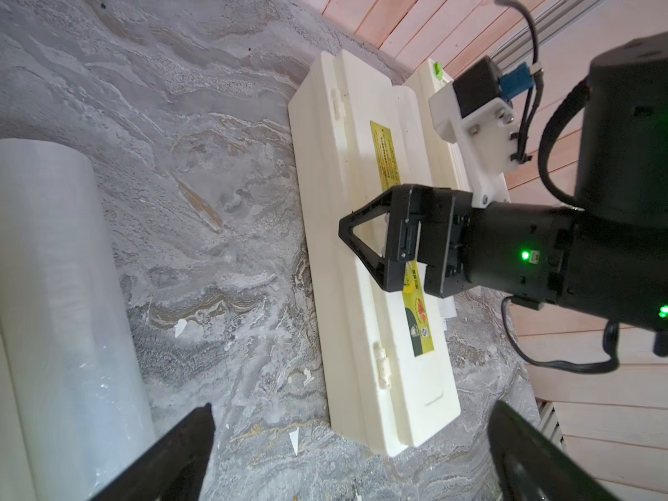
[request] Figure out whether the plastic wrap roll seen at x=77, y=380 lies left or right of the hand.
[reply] Going by the photo, left.
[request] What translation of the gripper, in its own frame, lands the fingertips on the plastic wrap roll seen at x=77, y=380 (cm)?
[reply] It's 13.3 centimetres left, 2.4 centimetres down and 3.5 centimetres forward in the gripper's frame.
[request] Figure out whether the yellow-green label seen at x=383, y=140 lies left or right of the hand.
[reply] Going by the photo, right.
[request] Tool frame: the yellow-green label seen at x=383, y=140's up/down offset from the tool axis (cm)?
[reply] Go 5.8 centimetres up.
